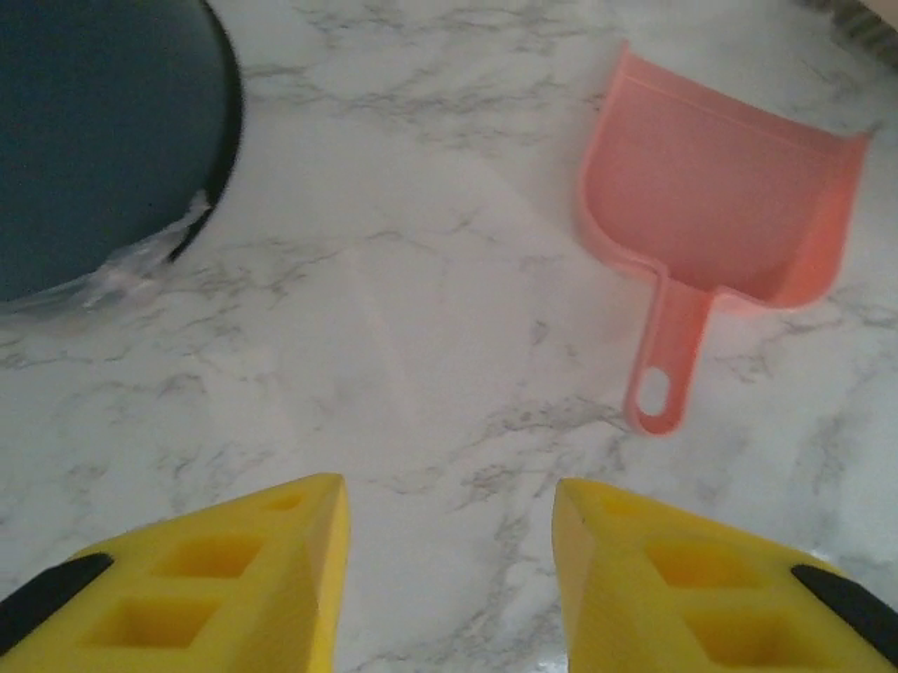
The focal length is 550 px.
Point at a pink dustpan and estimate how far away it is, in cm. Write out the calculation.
Location: (716, 211)
Edges: (578, 220), (812, 301)
Apparent size = √((812 − 578)² + (301 − 220)²) = 248 px
True size ≈ 12.3 cm
Depth = focal length × true size ÷ apparent size = 550 × 12.3 ÷ 248 = 27.3 cm
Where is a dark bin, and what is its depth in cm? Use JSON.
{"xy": [98, 140], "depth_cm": 20.8}
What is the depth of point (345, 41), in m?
0.31
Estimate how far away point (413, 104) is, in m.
0.31
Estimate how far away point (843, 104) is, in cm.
30.9
